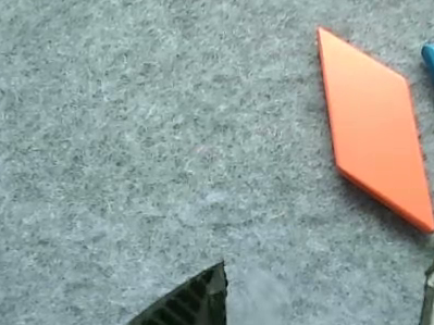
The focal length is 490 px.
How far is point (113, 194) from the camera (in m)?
0.171
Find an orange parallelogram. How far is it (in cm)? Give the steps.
Location: (376, 129)
Opposite edges: (332, 138), (417, 122)
Size in the image = sqrt((417 - 332)**2 + (138 - 122)**2) = 86 px
True size ~ 2.5 cm
Distance from the camera = focal length * true size / size in the image = 490 * 2.5 / 86 = 14.2 cm
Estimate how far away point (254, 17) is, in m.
0.174
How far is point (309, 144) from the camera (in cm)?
16.1
